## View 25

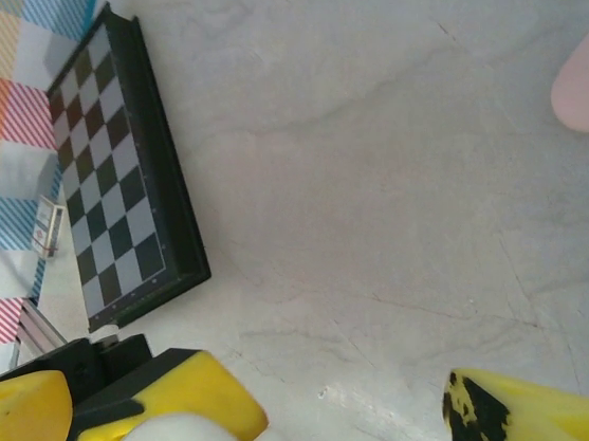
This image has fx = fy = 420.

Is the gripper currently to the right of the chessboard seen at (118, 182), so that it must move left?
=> yes
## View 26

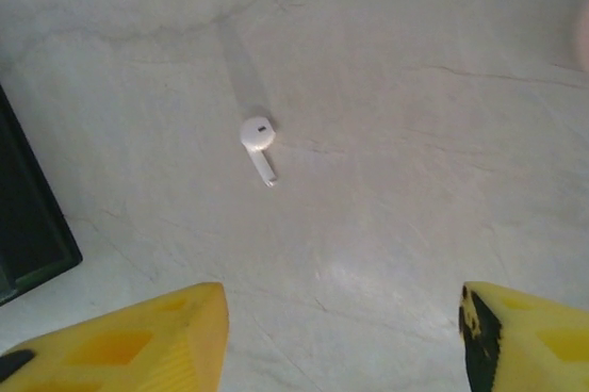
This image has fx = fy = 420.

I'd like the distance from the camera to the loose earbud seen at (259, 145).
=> 197 millimetres
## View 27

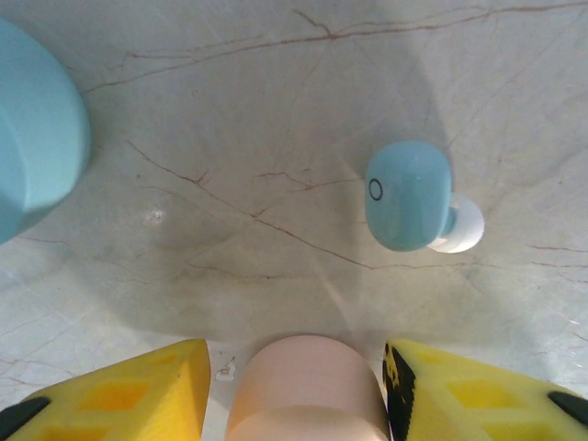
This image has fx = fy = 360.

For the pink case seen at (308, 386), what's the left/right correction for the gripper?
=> right by 3 millimetres
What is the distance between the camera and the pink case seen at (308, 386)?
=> 85 millimetres
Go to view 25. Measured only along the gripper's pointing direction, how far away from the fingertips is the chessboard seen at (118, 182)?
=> 372 millimetres
